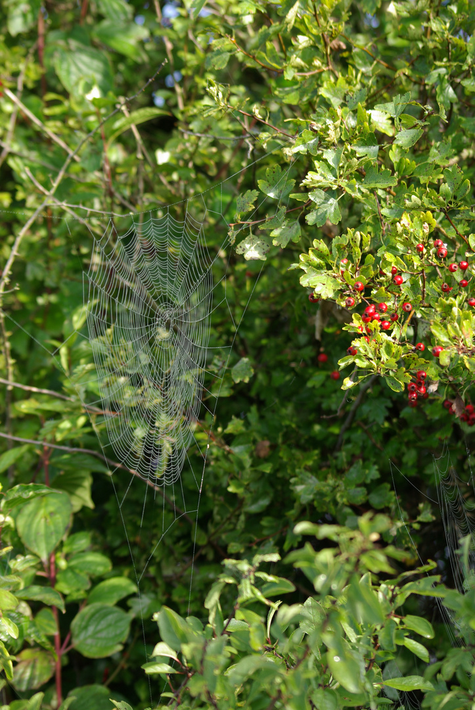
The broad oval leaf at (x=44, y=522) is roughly 4.8 cm across.
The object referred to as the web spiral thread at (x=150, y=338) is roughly 30.1 cm long.
